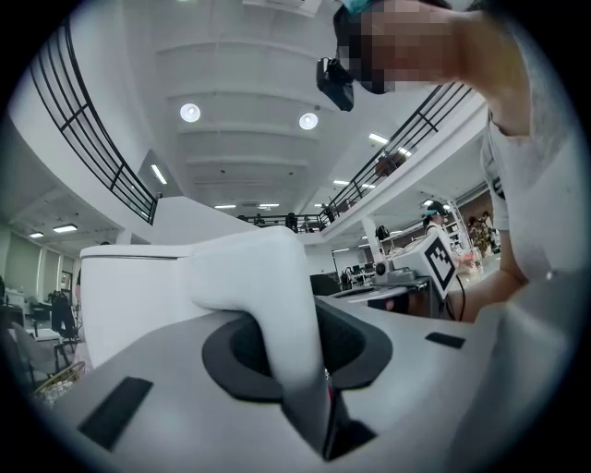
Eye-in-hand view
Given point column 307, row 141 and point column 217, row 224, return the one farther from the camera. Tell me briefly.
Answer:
point column 307, row 141
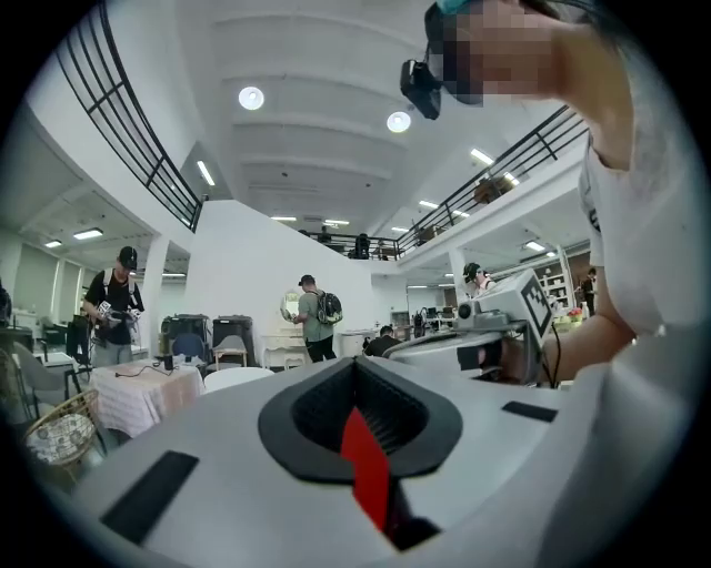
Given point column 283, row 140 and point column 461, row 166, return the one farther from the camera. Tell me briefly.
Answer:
point column 461, row 166
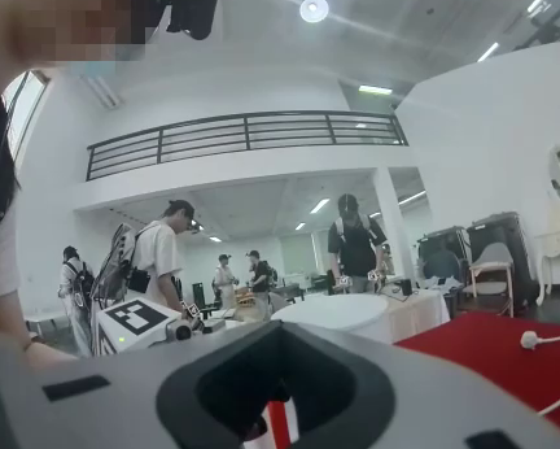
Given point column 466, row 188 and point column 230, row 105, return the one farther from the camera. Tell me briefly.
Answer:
point column 230, row 105
